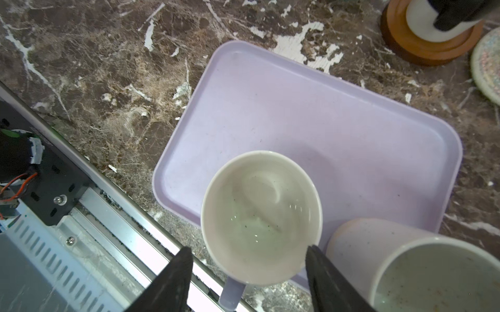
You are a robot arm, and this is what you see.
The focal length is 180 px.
How far should the jaws open to grab the lavender cup?
A: 8.5 cm
B: 3.8 cm
C: 2.6 cm
D: 5.7 cm
A
Give me the direct distance from the lavender tray seen at (324, 121) to the lavender cup seen at (259, 216).
A: 13.4 cm
B: 27.3 cm
A
How far off is the metal rail from whoever took this picture?
A: 4.7 cm
B: 10.3 cm
C: 2.1 cm
D: 22.6 cm
D
